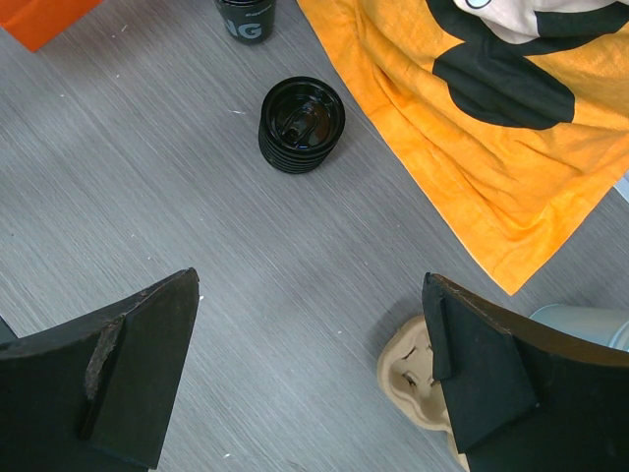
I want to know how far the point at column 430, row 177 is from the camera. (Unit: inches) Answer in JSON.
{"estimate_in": 19.8}

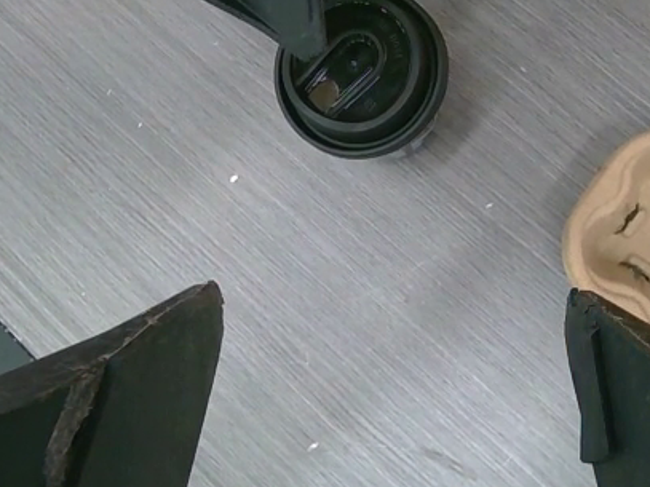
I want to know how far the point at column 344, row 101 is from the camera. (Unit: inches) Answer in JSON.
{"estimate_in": 12.0}

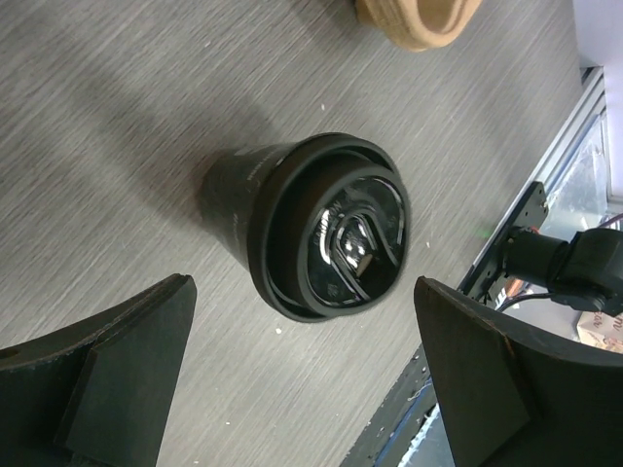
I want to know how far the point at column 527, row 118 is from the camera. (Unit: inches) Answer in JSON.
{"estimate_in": 18.1}

